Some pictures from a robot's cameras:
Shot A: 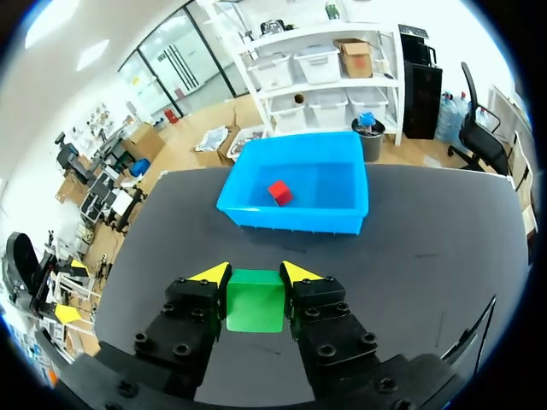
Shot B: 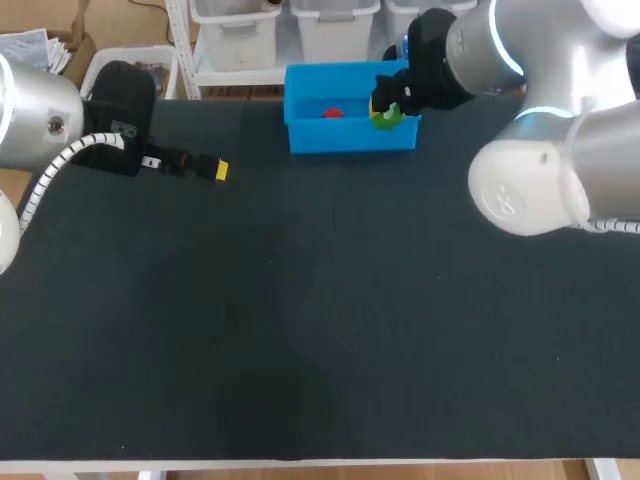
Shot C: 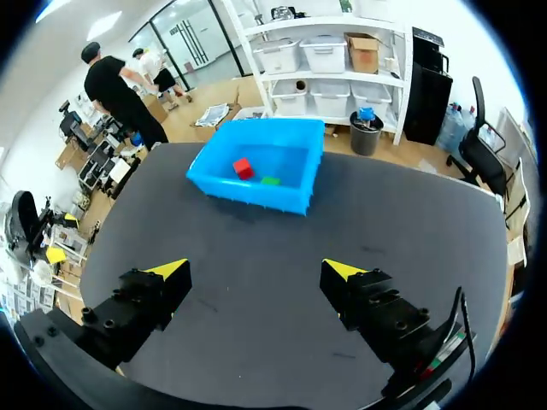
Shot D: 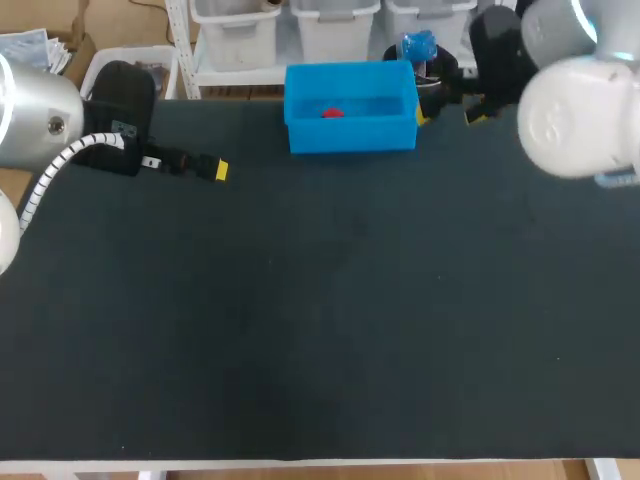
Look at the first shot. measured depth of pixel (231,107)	283 centimetres.
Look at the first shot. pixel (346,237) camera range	25 centimetres.
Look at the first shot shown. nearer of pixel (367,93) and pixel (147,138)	Pixel (367,93).
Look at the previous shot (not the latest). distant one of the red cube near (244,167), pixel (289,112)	Pixel (289,112).
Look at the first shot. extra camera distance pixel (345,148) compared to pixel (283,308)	22 centimetres.
